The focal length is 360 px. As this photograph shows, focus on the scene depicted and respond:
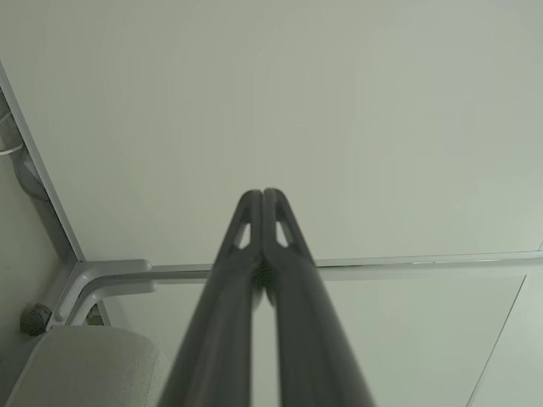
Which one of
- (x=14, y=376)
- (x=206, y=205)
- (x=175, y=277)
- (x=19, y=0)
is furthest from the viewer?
(x=175, y=277)

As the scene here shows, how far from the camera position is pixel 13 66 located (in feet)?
2.06

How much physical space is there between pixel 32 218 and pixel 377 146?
796 millimetres

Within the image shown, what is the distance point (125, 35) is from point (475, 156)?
0.72m

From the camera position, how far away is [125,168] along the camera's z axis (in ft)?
2.50

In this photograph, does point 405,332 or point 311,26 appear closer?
point 311,26

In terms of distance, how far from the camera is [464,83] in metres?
0.65

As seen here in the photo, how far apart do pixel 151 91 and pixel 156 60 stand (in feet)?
0.20

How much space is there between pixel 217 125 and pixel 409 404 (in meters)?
1.19

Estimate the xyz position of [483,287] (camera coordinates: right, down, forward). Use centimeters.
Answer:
(54.4, 21.5, 93.8)

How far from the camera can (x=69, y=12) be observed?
1.885ft

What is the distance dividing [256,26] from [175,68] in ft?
0.54

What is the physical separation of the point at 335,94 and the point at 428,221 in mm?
398

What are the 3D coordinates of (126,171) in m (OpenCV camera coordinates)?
(-0.306, -0.068, 0.768)

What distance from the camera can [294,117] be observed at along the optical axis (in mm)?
698

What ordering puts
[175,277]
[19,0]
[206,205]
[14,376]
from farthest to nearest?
[175,277] > [206,205] > [14,376] > [19,0]

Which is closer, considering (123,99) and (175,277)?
(123,99)

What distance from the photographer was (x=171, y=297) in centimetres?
102.2

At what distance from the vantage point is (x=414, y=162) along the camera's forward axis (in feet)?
2.49

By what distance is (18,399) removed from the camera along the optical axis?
0.59 meters

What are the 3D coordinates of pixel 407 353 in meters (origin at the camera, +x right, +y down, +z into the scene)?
(0.407, 0.447, 1.113)

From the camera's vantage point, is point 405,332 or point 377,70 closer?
point 377,70

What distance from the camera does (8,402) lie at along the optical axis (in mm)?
588
